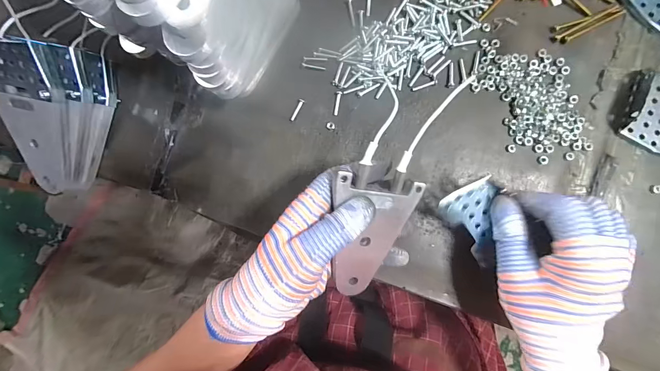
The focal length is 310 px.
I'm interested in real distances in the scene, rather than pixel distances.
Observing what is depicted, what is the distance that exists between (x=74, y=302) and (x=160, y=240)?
0.43 metres

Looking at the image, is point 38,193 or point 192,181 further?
point 38,193

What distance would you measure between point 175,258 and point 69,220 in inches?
18.44

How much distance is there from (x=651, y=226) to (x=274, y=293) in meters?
0.32

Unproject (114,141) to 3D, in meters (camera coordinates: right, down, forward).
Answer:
(-0.224, -0.046, 0.325)

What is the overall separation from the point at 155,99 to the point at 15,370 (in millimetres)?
1669

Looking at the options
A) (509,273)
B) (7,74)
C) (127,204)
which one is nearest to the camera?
(509,273)

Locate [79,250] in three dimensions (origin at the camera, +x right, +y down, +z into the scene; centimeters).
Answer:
(-97.3, 25.2, 120.9)

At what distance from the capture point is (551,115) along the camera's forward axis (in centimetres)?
27.3

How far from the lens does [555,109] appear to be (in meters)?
0.27

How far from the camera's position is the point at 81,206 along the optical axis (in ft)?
3.97

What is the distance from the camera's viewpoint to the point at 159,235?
3.660ft

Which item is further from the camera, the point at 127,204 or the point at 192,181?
the point at 127,204

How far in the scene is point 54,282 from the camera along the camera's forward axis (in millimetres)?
1148

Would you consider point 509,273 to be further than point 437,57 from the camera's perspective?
No

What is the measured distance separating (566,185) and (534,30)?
142mm

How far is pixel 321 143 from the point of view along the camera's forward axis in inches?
11.75

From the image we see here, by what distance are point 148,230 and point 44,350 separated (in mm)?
613

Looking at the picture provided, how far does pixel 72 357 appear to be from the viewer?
1.21 meters

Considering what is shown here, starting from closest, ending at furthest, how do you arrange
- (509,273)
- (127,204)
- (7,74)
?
(509,273), (7,74), (127,204)

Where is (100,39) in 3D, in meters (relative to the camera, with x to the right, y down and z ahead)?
(-0.216, -0.138, 0.293)

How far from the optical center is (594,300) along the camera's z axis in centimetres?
19.9

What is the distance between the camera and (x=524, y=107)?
0.28m
